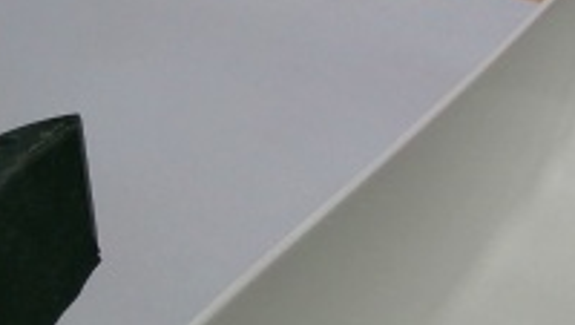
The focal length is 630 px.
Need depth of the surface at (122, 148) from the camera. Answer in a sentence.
The surface at (122, 148) sits 35.2 centimetres from the camera.
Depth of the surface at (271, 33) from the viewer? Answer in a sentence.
The range from the camera to the surface at (271, 33) is 43.4 centimetres.
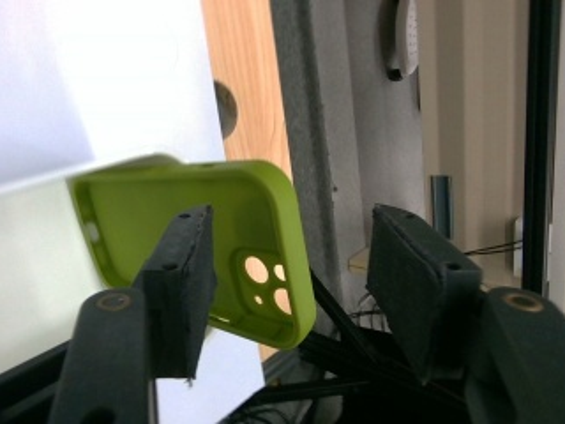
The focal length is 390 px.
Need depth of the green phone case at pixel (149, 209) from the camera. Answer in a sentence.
The green phone case at pixel (149, 209) sits 19.1 centimetres from the camera.
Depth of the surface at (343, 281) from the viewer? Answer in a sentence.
The range from the camera to the surface at (343, 281) is 160.2 centimetres.
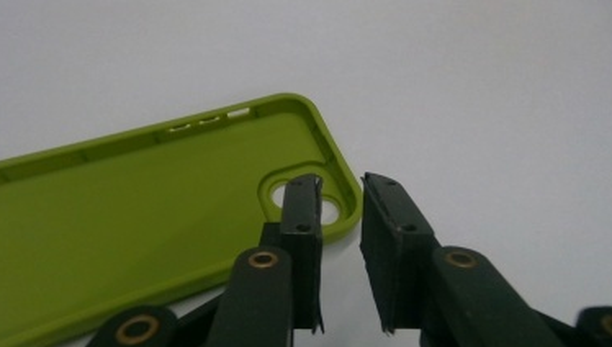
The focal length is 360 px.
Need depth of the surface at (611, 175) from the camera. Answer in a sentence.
The surface at (611, 175) sits 17.6 centimetres from the camera.
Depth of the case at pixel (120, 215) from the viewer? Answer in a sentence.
The range from the camera to the case at pixel (120, 215) is 14.5 centimetres.
